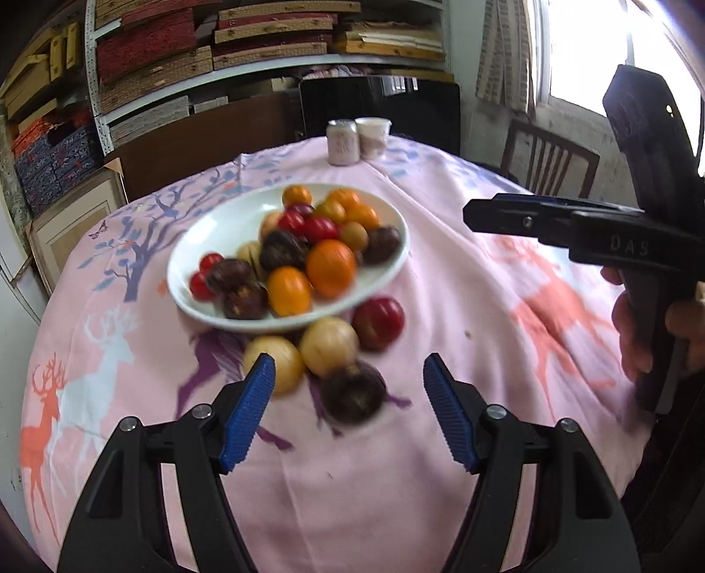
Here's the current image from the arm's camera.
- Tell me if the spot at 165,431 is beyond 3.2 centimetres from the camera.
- Yes.
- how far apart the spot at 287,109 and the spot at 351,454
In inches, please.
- Around 51.8 inches.
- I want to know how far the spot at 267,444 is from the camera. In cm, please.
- Around 15.6 centimetres.
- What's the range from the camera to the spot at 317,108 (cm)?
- Around 101.2 centimetres.
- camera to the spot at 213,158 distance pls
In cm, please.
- Around 100.1 centimetres.
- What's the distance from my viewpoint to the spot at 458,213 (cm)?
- Around 34.5 centimetres.
